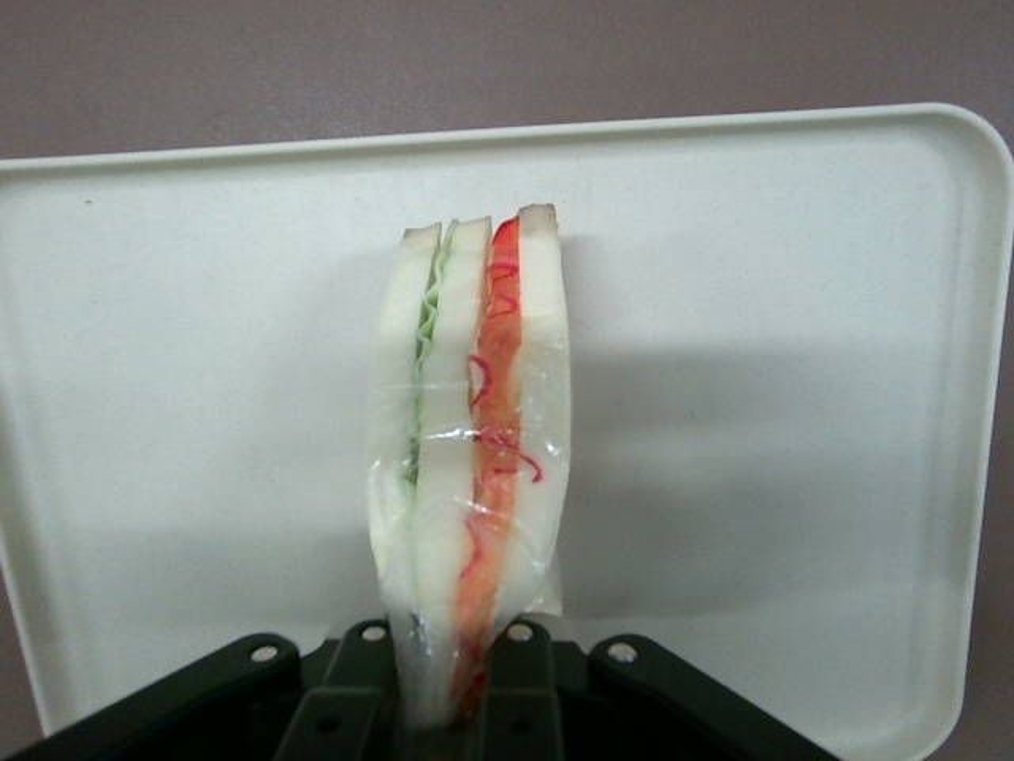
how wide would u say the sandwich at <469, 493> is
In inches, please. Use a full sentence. For the sandwich at <469, 493>, the width is 1.8 in.
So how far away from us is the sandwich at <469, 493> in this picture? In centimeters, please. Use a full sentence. From the viewpoint of this photo, the sandwich at <469, 493> is 13.0 cm away.
